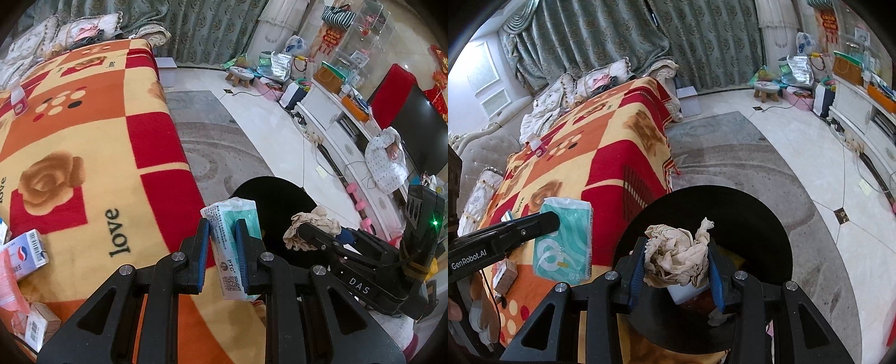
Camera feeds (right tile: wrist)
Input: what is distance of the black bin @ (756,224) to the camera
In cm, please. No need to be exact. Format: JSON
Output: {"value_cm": 21}
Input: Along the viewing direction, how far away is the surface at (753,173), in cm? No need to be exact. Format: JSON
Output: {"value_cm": 81}
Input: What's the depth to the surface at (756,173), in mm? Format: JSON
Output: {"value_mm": 806}
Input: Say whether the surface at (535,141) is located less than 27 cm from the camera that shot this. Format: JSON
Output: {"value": false}
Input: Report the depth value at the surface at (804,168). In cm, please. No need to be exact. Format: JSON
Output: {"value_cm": 74}
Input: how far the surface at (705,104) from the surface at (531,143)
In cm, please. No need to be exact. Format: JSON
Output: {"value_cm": 147}
